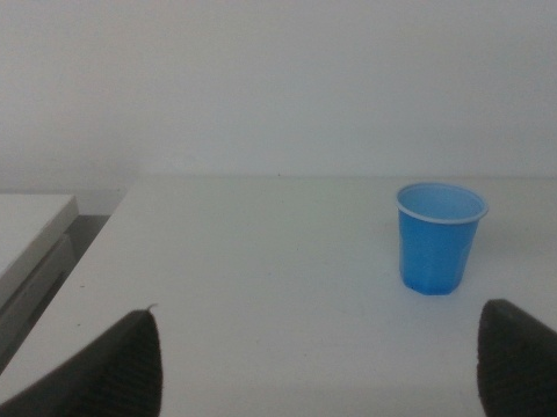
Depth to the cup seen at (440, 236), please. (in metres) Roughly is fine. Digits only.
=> 0.39
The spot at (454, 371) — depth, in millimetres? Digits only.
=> 345
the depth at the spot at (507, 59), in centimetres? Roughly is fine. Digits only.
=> 57
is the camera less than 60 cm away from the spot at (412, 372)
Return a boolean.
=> True
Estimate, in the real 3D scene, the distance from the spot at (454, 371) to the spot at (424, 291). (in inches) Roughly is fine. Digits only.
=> 3
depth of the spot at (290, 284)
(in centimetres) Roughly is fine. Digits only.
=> 44
